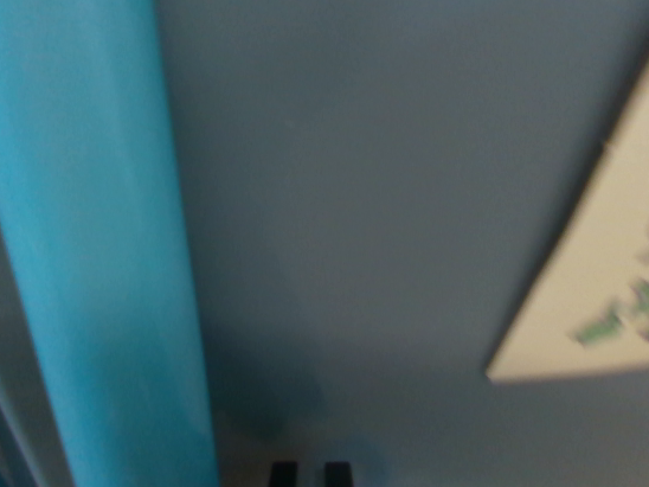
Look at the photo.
> depth of the surface at (443, 38)
Use cm. Digits only.
11.0
> The surface at (248, 244) and the surface at (218, 45): which of them is farther from the lens?
surface at (248, 244)
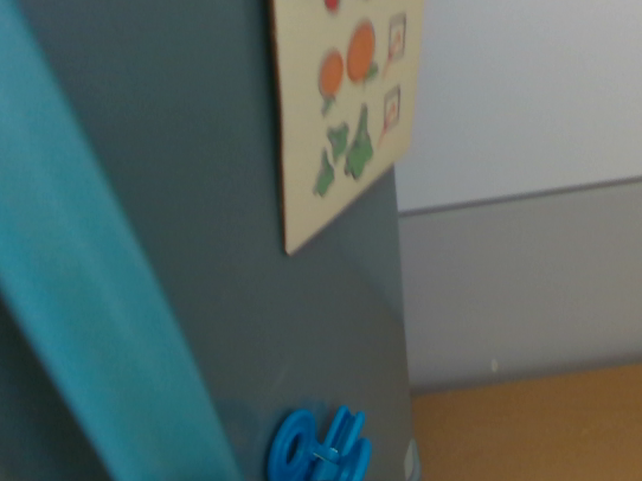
> depth of the surface at (499, 414)
Use cm. Digits only.
48.0
> The surface at (390, 351) and the surface at (543, 29): which of them is farther from the lens?
surface at (543, 29)
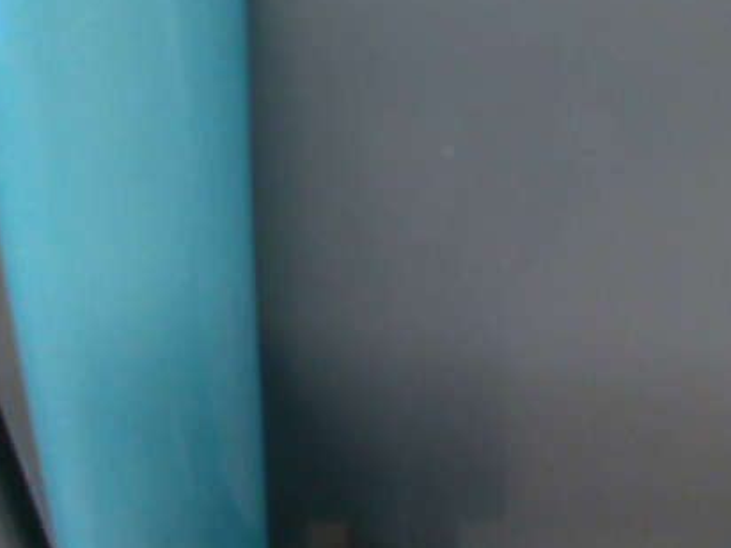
> depth of the surface at (430, 414)
Use cm. Digits only.
12.6
> The surface at (707, 396) and the surface at (313, 77): which of them is farther from the lens?
surface at (707, 396)
